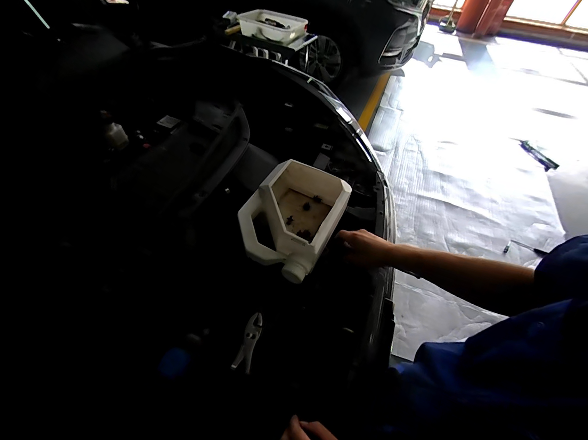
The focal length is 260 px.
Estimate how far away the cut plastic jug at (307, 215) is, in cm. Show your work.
Edges: (316, 168), (262, 264)
Real span ~ 26.6 cm
Span in pixels = sqrt((316 - 262)**2 + (264 - 168)**2) = 110 px
Distance = focal length * real span / span in pixels = 260 * 26.6 / 110 = 62.9 cm
